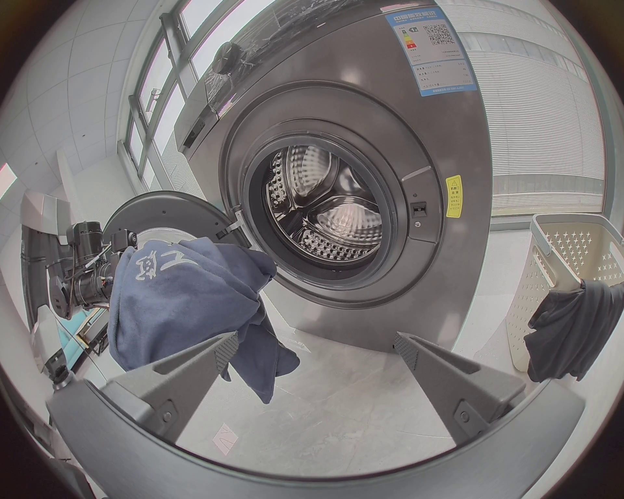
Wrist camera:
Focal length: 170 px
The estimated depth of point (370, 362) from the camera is 45.5 centimetres.
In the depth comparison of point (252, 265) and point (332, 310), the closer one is point (252, 265).
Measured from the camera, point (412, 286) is 27.3 centimetres away.
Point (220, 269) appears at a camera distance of 14.7 centimetres.
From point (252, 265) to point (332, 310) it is 29.3 centimetres.
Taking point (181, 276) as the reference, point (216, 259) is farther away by 5.2 centimetres.
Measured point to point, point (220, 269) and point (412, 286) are 29.8 centimetres apart.
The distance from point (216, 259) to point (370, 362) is 53.0 centimetres.
